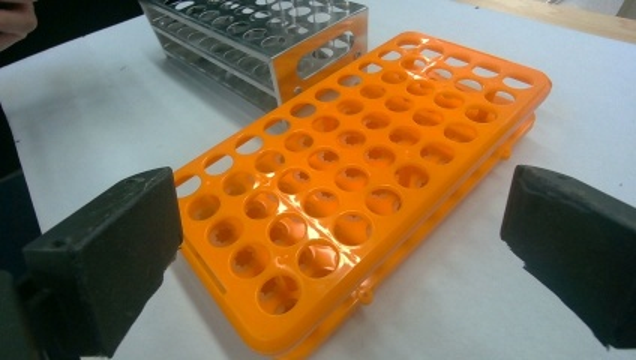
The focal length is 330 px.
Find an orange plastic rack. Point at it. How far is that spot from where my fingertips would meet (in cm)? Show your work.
Where the fingertips would meet: pixel (343, 204), depth ~ 11.2 cm
Orange plastic rack: pixel (317, 197), depth ~ 17.4 cm
Ahead = object depth - fingertip depth = 17.4 - 11.2 = 6.2 cm
Right of the fingertips ~ -0.9 cm
Down from the fingertips ~ 0.0 cm
Total distance = sqrt(ahead**2 + right**2 + down**2) = sqrt(6.2**2 + (-0.9)**2 + 0.0**2) = 6.3 cm
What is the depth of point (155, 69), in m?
0.387
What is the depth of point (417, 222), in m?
0.161
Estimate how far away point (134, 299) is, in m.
0.069
